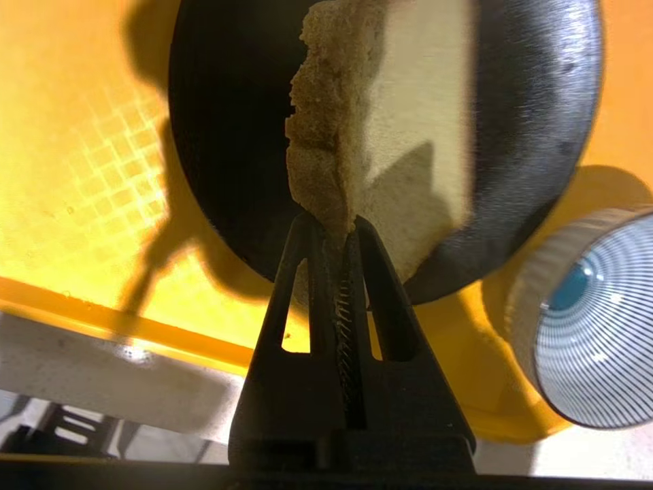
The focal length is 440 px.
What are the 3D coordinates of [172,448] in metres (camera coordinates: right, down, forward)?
(-0.330, 0.437, 0.918)

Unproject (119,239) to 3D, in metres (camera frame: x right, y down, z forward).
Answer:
(-0.103, -0.003, 0.212)

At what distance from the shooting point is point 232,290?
0.235m

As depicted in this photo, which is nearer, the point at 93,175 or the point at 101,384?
the point at 93,175

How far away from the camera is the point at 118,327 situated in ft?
0.707

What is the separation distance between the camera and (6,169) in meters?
0.190

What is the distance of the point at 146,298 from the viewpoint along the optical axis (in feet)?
0.736

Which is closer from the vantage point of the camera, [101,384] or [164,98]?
[164,98]

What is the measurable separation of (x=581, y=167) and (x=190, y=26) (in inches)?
8.83

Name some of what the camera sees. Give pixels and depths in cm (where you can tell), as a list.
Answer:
- yellow tray (49,184): 19.6 cm
- blue-and-white striped bowl (620,320): 27.2 cm
- bread (327,122)
- round black plate (531,137): 23.1 cm

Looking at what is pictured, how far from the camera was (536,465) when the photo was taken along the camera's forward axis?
0.333 metres

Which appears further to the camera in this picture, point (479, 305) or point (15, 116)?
point (479, 305)

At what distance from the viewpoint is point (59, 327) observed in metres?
0.206

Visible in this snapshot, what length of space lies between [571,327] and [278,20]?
237 millimetres

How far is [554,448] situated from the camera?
0.333m

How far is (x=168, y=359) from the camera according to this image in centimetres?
24.0

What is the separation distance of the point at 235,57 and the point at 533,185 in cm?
16.3

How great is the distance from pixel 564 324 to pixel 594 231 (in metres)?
0.087
